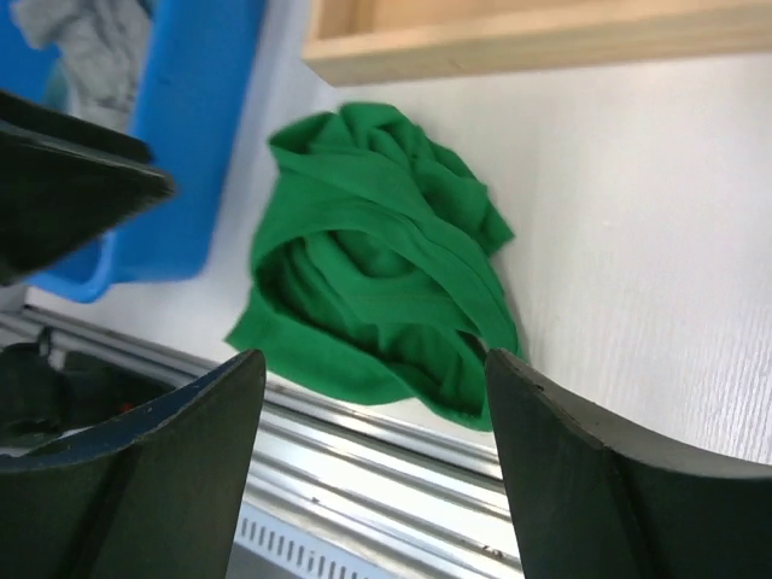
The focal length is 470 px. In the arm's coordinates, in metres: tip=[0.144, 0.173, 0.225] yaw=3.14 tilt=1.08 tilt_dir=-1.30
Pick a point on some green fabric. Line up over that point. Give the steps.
Green fabric: pixel (376, 298)
Going straight down, the gripper lands at: (515, 358)
Error right in the image ≈ -0.079 m
Error up in the image ≈ 0.041 m
Image right, in the arm's axes = (cos(yaw), sin(yaw)) = (cos(3.14), sin(3.14)) = (-1.000, 0.002)
Image up, in the arm's axes = (-sin(yaw), cos(yaw)) = (-0.002, -1.000)
Move = error right × image right + error up × image up = -0.079 × (-1.000, 0.002) + 0.041 × (-0.002, -1.000) = (0.079, -0.041) m
New position = tip + move = (0.144, 0.173) + (0.079, -0.041) = (0.223, 0.132) m
Distance to move = √(0.079² + (-0.041)²) = 0.089 m
Lined up before moving (within 0.02 m)? 0.089 ≥ 0.02, so no
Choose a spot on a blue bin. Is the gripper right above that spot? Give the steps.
Blue bin: pixel (205, 39)
Going straight down, the gripper lands at: (515, 358)
Error right in the image ≈ -0.249 m
Error up in the image ≈ 0.285 m
Image right, in the arm's axes = (cos(yaw), sin(yaw)) = (cos(3.14), sin(3.14)) = (-1.000, 0.002)
Image up, in the arm's axes = (-sin(yaw), cos(yaw)) = (-0.002, -1.000)
Move = error right × image right + error up × image up = -0.249 × (-1.000, 0.002) + 0.285 × (-0.002, -1.000) = (0.248, -0.285) m
New position = tip + move = (0.144, 0.173) + (0.248, -0.285) = (0.392, -0.112) m
Distance to move = √(0.248² + (-0.285)²) = 0.378 m
Lined up (within 0.02 m)? 0.378 ≥ 0.02, so no
